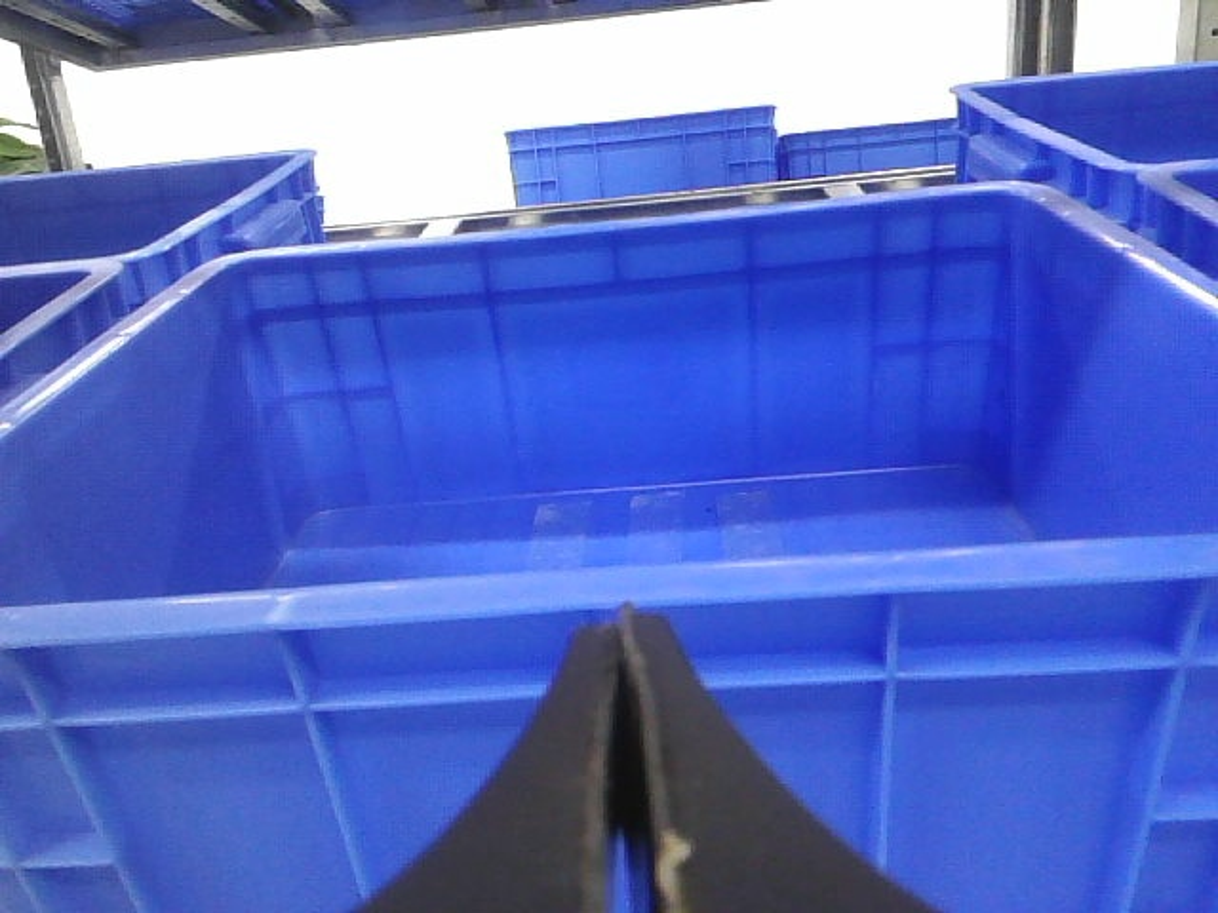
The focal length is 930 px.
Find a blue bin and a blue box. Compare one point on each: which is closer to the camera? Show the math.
Blue bin: pixel (716, 147), depth ≈ 142.0 cm
Blue box: pixel (920, 143), depth ≈ 167.7 cm
Comparison: 142.0 < 167.7
Closer: blue bin
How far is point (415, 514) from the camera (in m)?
0.543
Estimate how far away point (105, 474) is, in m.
0.369
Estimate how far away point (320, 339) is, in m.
0.508
